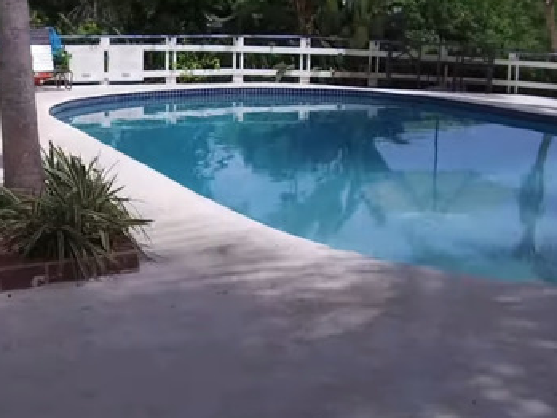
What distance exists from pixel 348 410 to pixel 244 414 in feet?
1.30

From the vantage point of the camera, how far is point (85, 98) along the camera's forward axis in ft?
50.1

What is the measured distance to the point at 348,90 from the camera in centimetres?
1692

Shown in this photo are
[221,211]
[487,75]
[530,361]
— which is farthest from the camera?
[487,75]

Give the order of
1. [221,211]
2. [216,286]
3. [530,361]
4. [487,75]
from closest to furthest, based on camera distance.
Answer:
1. [530,361]
2. [216,286]
3. [221,211]
4. [487,75]

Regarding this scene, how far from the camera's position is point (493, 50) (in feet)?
55.5

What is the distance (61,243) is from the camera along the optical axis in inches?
217

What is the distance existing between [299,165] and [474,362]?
7.76 meters

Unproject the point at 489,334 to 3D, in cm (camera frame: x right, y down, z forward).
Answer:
(97, 58, 479)

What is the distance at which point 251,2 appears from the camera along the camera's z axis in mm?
18818

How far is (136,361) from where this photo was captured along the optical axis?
4368mm

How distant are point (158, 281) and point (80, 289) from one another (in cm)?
43

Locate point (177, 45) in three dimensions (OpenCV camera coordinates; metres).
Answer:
(-1.75, -2.84, 17.58)

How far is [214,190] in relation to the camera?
10.4m

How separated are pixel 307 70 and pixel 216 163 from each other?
6466 millimetres

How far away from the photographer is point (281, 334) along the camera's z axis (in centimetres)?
476

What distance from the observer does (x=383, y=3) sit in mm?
17947

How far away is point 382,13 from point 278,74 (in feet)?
6.99

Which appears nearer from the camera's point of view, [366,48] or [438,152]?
[438,152]

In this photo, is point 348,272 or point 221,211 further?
point 221,211

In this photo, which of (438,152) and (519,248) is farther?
(438,152)

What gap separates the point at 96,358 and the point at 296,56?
1451 centimetres

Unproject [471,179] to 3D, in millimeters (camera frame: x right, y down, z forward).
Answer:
(2118, -327, 11309)
